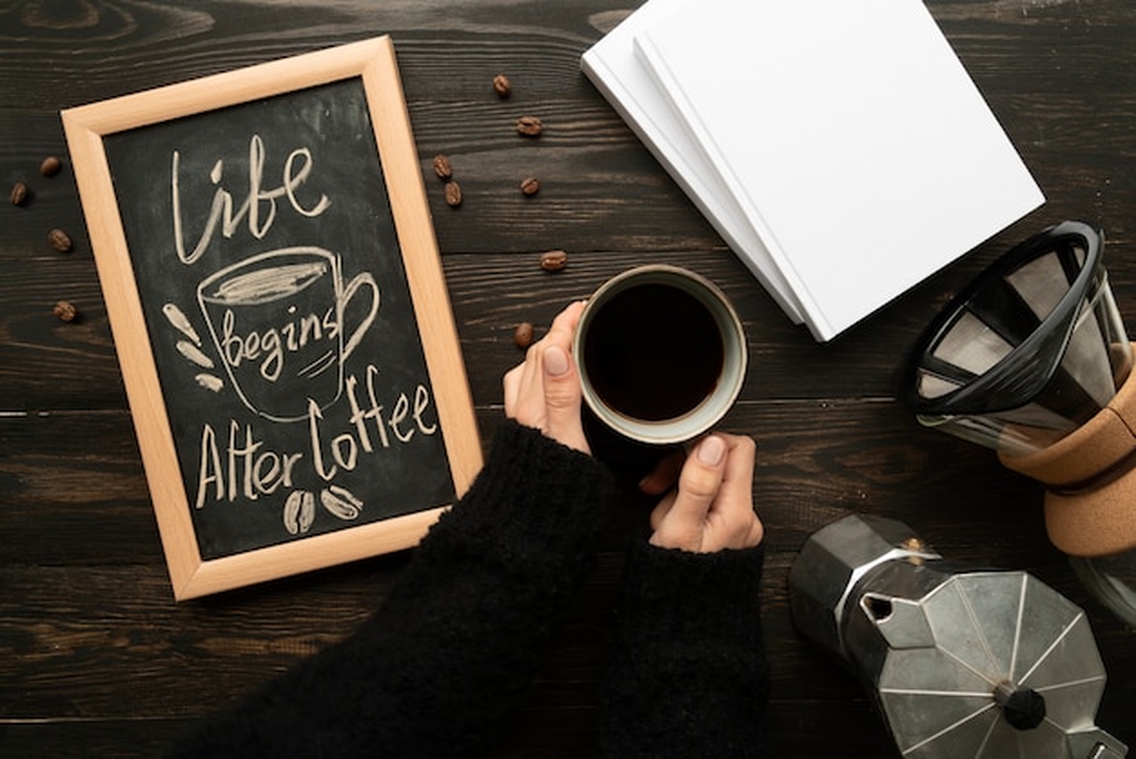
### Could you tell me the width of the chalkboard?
Approximately 19.0 centimetres

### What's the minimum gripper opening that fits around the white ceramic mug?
Approximately 9.1 centimetres

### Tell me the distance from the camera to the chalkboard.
Approximately 64.6 centimetres

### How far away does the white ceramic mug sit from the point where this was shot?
Approximately 58.4 centimetres

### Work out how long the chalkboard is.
Approximately 28.4 centimetres

